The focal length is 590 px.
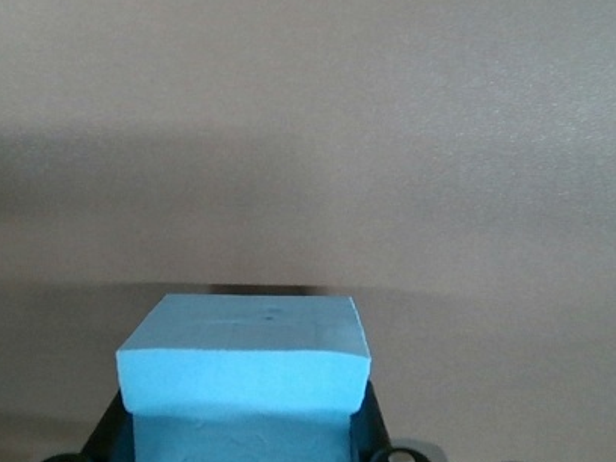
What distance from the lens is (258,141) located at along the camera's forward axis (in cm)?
20.7

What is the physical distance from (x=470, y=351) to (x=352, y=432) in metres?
0.096

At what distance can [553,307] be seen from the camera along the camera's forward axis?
0.711 feet

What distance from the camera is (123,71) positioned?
203mm

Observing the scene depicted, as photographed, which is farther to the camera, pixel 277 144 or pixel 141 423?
pixel 277 144

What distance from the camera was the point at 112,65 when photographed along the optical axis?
20.3 cm

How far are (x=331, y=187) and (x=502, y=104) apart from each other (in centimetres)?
6.7

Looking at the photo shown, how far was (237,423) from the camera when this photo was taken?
143 millimetres

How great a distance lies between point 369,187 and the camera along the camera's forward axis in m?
0.210

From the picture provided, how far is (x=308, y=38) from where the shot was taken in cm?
20.2

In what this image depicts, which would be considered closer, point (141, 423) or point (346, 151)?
point (141, 423)

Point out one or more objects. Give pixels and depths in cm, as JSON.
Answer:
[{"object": "light blue block", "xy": [243, 435], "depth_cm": 14.3}]

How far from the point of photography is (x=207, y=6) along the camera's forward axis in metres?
0.200

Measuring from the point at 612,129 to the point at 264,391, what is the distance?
154mm

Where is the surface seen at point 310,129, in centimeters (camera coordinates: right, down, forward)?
(0.1, -3.6, 20.7)

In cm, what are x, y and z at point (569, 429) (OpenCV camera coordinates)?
(9.7, 7.3, 22.4)

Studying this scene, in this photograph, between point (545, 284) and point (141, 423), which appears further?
point (545, 284)

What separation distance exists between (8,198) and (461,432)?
0.189 metres
